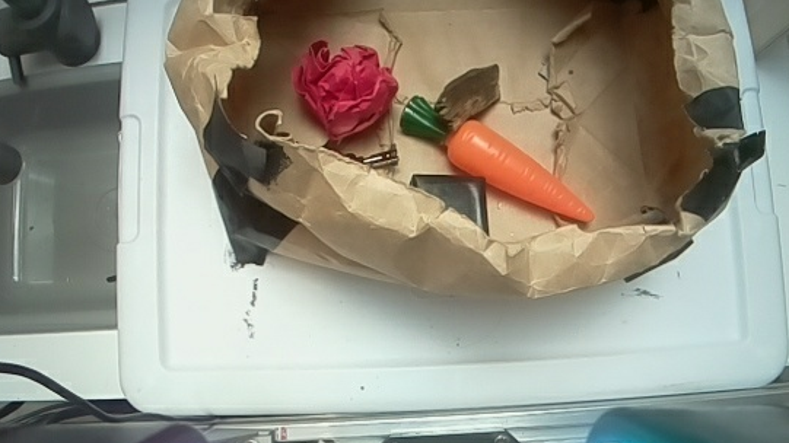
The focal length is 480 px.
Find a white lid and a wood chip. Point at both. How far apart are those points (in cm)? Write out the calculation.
White lid: at (454, 322), depth ≈ 28.9 cm
Wood chip: at (471, 91), depth ≈ 28.1 cm
Difference across the image ≈ 13.8 cm
Depth difference = 28.9 - 28.1 = 0.8 cm
Distance = sqrt(difference across the image^2 + depth difference^2) = sqrt(13.8^2 + 0.8^2) = 13.8 cm
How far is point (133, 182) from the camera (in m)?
0.296
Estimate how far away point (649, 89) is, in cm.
28.7
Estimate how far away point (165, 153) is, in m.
0.299
